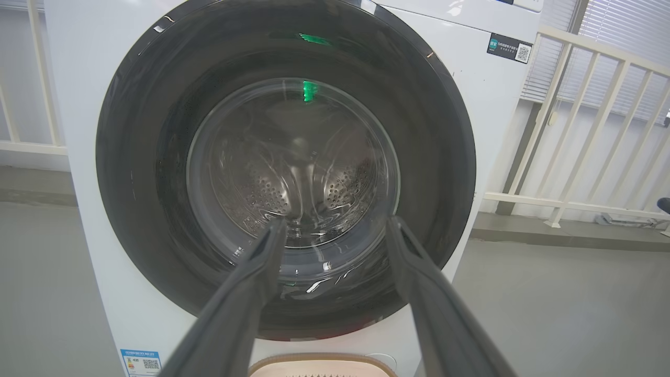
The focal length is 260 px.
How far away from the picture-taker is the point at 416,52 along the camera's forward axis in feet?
0.915

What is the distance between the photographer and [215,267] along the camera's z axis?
0.368m

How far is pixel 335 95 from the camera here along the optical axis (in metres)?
0.324

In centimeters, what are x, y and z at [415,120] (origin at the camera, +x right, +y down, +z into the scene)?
(9.8, -7.6, 31.4)

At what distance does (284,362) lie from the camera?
44.0cm

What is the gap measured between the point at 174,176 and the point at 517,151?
159.8 cm

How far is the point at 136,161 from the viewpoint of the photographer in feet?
0.962

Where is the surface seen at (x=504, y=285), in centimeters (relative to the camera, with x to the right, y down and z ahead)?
(67.3, 41.7, 99.6)

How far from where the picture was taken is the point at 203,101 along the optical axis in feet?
0.993

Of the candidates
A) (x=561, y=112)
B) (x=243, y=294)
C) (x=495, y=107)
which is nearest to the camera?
(x=243, y=294)

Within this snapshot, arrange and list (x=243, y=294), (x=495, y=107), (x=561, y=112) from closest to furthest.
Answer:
(x=243, y=294), (x=495, y=107), (x=561, y=112)

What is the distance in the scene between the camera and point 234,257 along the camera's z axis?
15.34 inches

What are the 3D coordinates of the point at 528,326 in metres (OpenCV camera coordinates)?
(0.633, 0.478, 0.807)

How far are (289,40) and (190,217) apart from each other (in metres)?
0.269

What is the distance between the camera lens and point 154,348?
41.9 centimetres

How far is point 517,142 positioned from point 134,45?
5.276 ft

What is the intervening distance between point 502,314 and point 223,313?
42.32 inches

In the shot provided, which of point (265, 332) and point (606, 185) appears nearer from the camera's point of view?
point (265, 332)

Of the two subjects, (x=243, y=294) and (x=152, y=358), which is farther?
(x=152, y=358)

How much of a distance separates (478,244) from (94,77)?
1.489 meters

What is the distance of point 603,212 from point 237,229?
2.134 metres

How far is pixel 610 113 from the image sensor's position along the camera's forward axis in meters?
1.240

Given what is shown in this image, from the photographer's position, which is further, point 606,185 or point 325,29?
point 606,185
